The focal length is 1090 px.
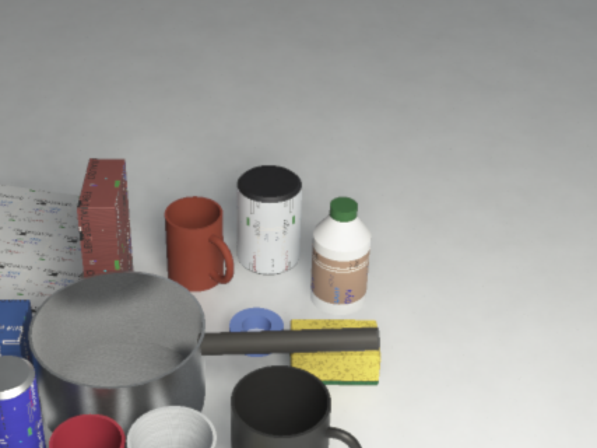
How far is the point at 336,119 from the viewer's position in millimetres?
1557

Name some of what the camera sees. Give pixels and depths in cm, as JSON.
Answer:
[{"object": "can", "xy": [13, 424], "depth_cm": 93.5}, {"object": "box", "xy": [105, 217], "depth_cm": 107.7}]

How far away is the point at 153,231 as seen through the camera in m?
1.328

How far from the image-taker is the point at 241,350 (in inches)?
40.50

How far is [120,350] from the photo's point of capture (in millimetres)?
1150

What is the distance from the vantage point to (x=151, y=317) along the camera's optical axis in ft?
3.743

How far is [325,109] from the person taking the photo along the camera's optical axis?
157.8 centimetres

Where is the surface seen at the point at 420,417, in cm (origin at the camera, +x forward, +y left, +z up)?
(109.2, -12.1, -19.3)

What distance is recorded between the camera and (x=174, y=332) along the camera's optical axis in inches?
44.78

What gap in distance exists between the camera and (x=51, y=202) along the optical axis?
1319 millimetres

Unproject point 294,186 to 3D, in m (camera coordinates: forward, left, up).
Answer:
(1.220, 0.005, 0.042)
